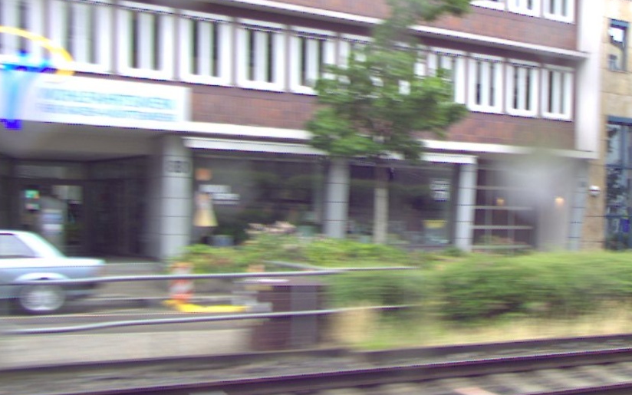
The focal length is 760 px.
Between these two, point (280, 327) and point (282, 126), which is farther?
point (282, 126)

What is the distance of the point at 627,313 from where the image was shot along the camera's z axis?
34.1 ft

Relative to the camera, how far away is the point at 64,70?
1797 cm

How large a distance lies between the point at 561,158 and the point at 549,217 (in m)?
2.09

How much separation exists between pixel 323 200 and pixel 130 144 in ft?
17.7

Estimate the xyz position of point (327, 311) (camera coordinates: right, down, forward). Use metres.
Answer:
(0.16, 1.34, 9.25)

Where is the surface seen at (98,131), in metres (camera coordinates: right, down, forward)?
(-5.66, -1.64, 20.78)

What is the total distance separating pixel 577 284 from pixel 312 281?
4.34 meters

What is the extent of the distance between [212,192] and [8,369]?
45.6ft

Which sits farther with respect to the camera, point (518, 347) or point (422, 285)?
point (422, 285)

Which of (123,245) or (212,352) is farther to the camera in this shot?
(123,245)

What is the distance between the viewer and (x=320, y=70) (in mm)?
18018

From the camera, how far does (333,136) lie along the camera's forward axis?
17.3 m

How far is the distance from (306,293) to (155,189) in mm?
12591

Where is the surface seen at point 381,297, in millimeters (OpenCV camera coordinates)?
(836, 1208, 9383)

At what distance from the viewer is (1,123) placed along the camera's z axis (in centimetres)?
1988

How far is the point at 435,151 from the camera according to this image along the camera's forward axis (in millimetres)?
22476

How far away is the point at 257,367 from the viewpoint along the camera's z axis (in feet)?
25.1

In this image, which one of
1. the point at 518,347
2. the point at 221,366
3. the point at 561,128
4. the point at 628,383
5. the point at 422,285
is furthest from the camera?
the point at 561,128

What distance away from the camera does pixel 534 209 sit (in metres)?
27.3

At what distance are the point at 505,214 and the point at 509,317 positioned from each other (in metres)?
19.8

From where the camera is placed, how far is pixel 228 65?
20.6 meters

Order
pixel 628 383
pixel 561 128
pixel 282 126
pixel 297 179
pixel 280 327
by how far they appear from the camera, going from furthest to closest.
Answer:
pixel 297 179 > pixel 561 128 > pixel 282 126 > pixel 280 327 > pixel 628 383
